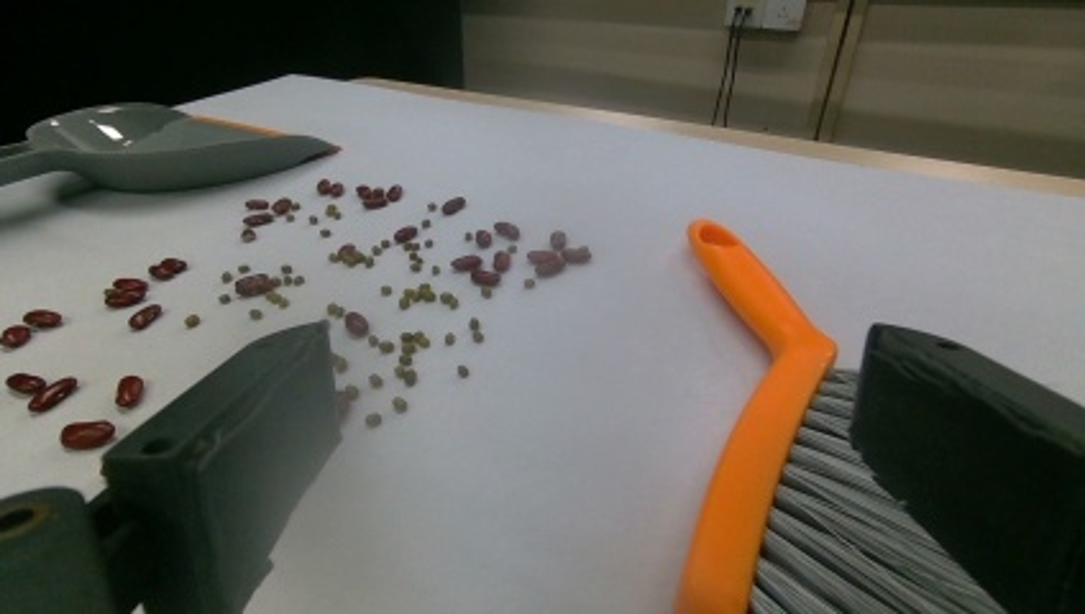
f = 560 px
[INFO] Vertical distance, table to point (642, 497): 0 cm
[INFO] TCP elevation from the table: 7 cm
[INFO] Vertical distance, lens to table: 14 cm
